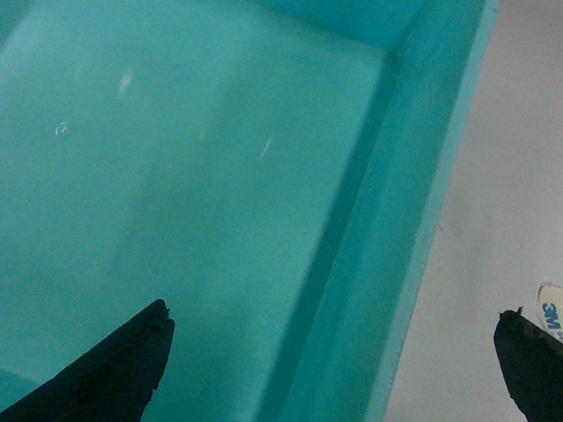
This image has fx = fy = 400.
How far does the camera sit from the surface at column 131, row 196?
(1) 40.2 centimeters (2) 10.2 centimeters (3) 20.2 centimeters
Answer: 3
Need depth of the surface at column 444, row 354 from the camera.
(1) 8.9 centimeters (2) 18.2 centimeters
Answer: 2
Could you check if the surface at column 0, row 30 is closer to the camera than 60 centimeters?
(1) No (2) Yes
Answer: 2
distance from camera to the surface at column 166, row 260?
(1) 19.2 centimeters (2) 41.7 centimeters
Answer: 1
